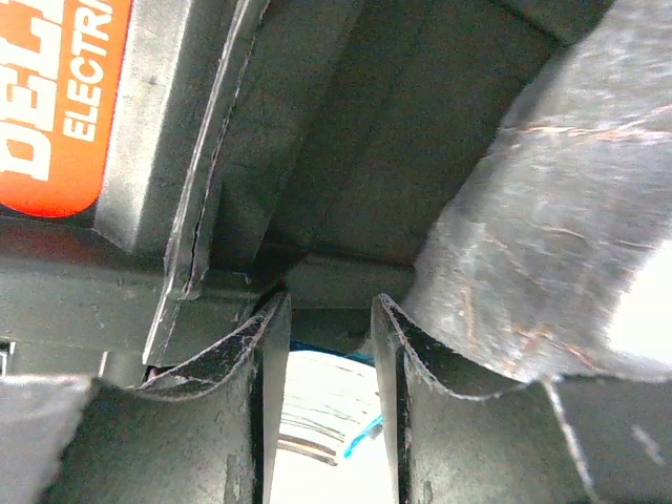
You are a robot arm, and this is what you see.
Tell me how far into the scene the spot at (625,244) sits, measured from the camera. about 0.115 metres
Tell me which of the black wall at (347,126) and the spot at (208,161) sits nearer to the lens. the spot at (208,161)
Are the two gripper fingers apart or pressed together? The two fingers are apart, with a gap between them.
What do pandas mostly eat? Mostly bamboo
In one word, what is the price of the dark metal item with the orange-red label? Unknown
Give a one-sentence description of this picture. A close-up view from behind two dark gripper fingers shows a dark metal frame with an orange-red label next to a crinkled, shiny grey plastic-like material.
